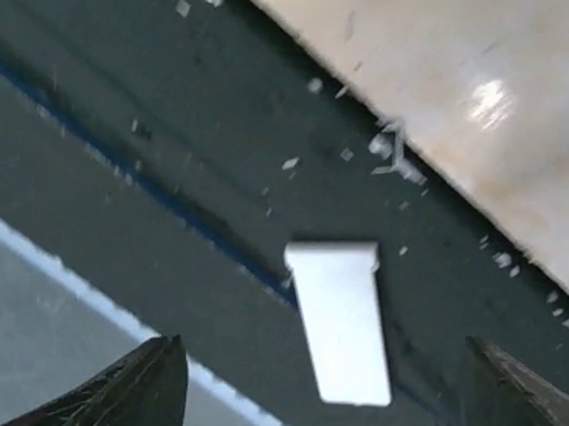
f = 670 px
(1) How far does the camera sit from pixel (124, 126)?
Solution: Around 19.3 centimetres.
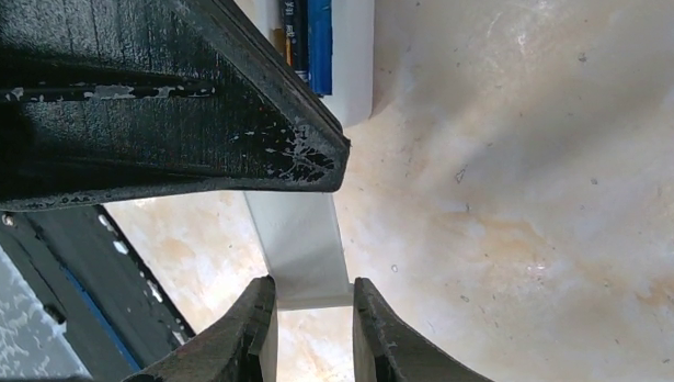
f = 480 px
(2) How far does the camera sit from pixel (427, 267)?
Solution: Around 17.9 centimetres.
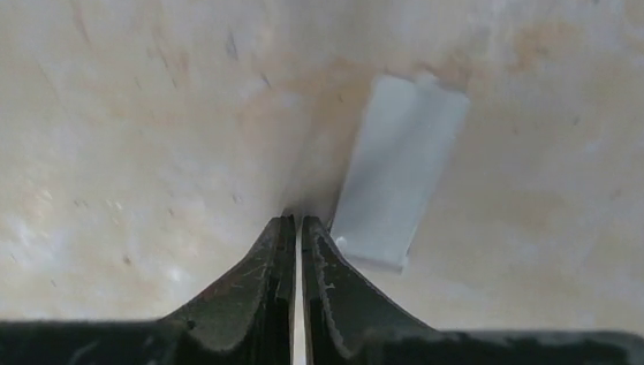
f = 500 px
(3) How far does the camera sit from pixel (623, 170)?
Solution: Around 13.1 centimetres.
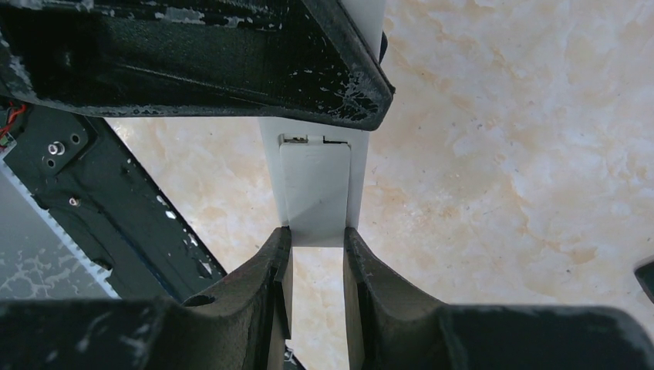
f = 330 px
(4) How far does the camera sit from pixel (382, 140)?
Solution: Around 27.2 centimetres.
